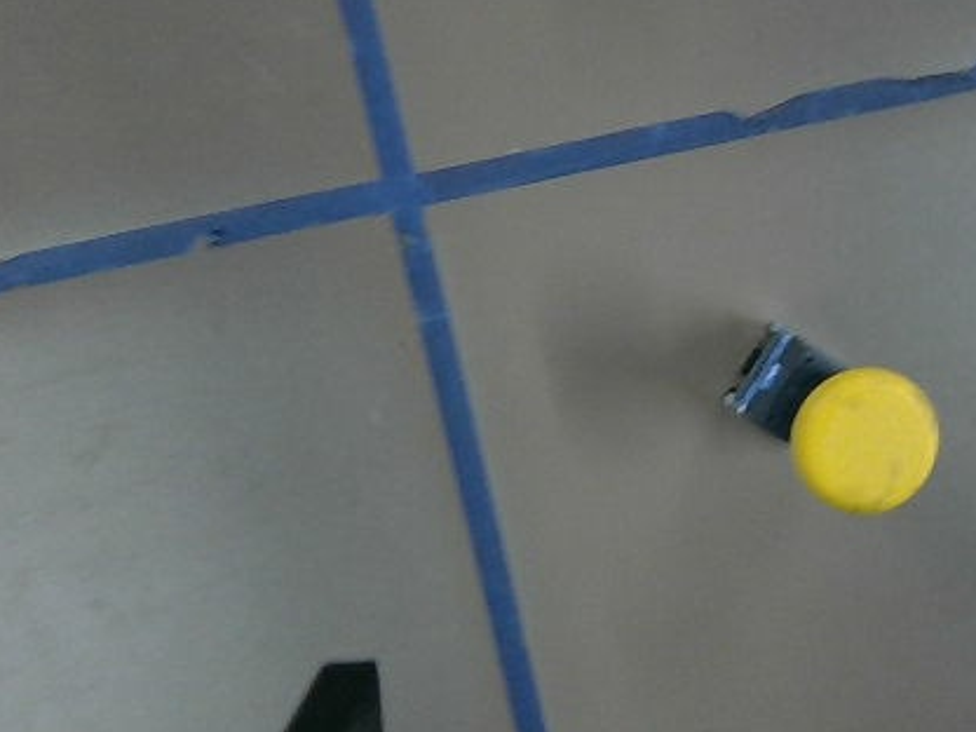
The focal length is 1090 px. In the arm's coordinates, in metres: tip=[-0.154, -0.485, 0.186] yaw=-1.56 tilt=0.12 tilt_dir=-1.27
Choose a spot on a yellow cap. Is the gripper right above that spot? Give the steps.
Yellow cap: at (866, 425)
Going straight down, the gripper lands at: (596, 436)
Gap right in the picture ≈ 0.063 m
Gap up in the picture ≈ 0.014 m
Picture right, in the arm's axes = (cos(yaw), sin(yaw)) = (cos(-1.56), sin(-1.56)) = (0.011, -1.000)
Picture up, in the arm's axes = (-sin(yaw), cos(yaw)) = (1.000, 0.011)
Move = gap right * picture right + gap up * picture up = 0.063 * (0.011, -1.000) + 0.014 * (1.000, 0.011) = (0.015, -0.063) m
Goal = tip + move = (-0.154, -0.485) + (0.015, -0.063) = (-0.139, -0.548) m
Distance to move = sqrt(0.015^2 + (-0.063)^2) = 0.065 m
Lined up (within 0.02 m)? 0.065 >= 0.02, so no
